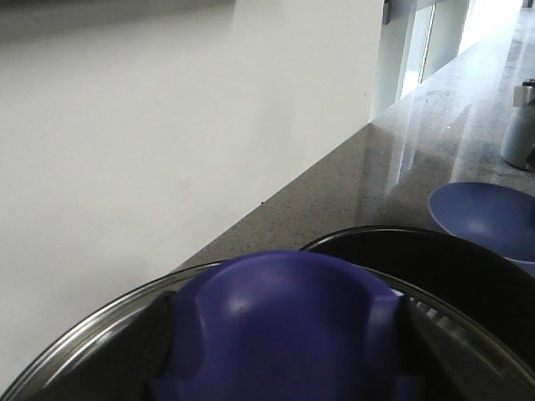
Tell me the gap between the fingertips and the blue lid knob at [281, 348].
2.0 cm
